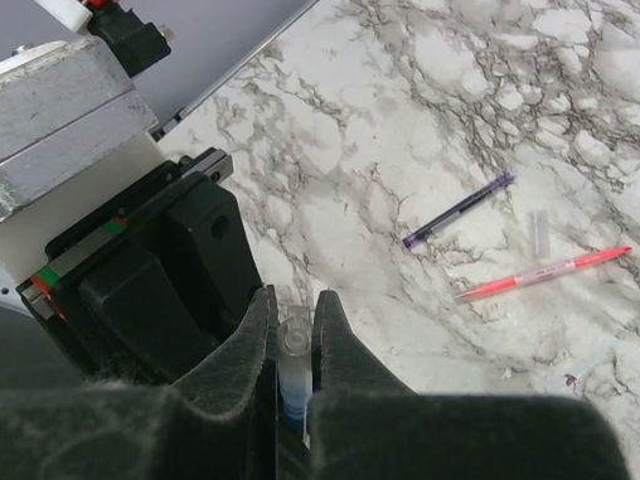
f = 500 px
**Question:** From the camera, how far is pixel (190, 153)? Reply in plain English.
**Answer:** The z-distance from the camera to pixel (190, 153) is 61.8 cm.

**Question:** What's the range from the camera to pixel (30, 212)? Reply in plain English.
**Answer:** The camera sees pixel (30, 212) at a depth of 13.4 cm.

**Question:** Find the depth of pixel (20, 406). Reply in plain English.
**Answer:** Looking through the camera, pixel (20, 406) is about 3.3 cm away.

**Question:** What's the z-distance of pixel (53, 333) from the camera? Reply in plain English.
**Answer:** The estimated depth of pixel (53, 333) from the camera is 15.7 cm.

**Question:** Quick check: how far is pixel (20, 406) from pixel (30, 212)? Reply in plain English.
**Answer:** Measured in 3D, the distance from pixel (20, 406) to pixel (30, 212) is 11.8 cm.

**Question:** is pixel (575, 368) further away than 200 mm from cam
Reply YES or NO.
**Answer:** YES

